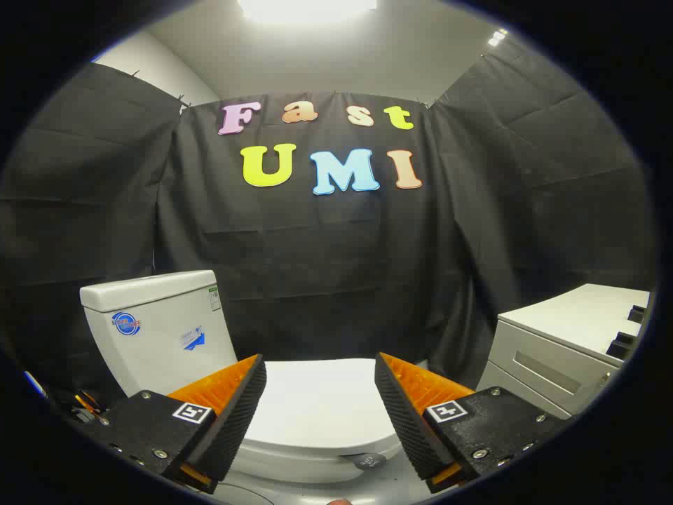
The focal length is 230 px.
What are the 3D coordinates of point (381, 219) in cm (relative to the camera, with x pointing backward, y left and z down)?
(-126.0, -25.4, -21.5)

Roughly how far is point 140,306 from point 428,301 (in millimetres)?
1338

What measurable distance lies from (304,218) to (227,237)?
432 mm

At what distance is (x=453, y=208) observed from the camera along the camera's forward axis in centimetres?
111.7

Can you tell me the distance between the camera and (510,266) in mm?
789

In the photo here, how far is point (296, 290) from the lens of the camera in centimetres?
115.4

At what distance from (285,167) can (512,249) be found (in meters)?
1.286

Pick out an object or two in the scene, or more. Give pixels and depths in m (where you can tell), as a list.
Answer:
- white cabinet (561, 344)
- square black-and-white coded marker (193, 412): 0.054 m
- toilet tank (158, 330): 0.301 m
- narrow label (213, 297): 0.520 m
- round blue-and-red emblem (126, 323)
- closed white toilet lid (319, 407)

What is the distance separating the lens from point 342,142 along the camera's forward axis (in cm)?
131.6

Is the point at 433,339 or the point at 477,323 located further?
the point at 433,339

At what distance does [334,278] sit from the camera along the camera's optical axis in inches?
46.76

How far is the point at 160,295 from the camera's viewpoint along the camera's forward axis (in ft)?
1.068

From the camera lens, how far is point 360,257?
1219 mm

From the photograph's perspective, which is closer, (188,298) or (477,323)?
(188,298)

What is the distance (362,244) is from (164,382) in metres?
1.115

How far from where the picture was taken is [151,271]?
34.72 inches

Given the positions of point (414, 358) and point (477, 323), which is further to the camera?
point (414, 358)

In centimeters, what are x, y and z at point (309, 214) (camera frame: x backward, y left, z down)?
(-122.2, 14.4, -23.8)
